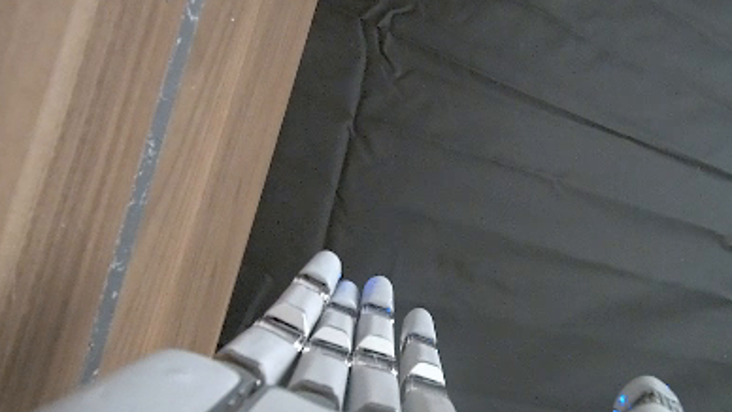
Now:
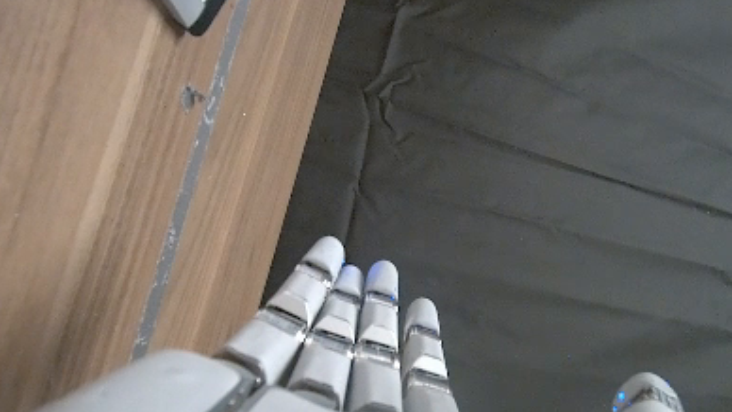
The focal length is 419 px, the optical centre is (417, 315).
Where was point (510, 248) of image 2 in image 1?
[510, 200]
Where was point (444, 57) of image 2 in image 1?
out of view
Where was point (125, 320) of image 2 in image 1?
[98, 238]
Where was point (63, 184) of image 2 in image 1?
[17, 52]
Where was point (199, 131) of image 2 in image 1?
[181, 26]
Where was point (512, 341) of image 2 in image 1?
[507, 297]
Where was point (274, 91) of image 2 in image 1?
[265, 1]
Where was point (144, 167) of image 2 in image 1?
[117, 55]
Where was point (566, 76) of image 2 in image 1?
[578, 17]
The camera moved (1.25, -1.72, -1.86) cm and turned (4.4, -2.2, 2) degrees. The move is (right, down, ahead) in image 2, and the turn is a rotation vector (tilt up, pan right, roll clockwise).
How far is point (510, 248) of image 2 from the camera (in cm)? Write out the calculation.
Same point in image 1: (510, 200)
Lens distortion: small, but non-square pixels can throw off triangulation
Depth by eye: about 59.1 cm
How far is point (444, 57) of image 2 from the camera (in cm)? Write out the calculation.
Same point in image 1: out of view, so can't triangulate
Depth by eye: about 58.2 cm
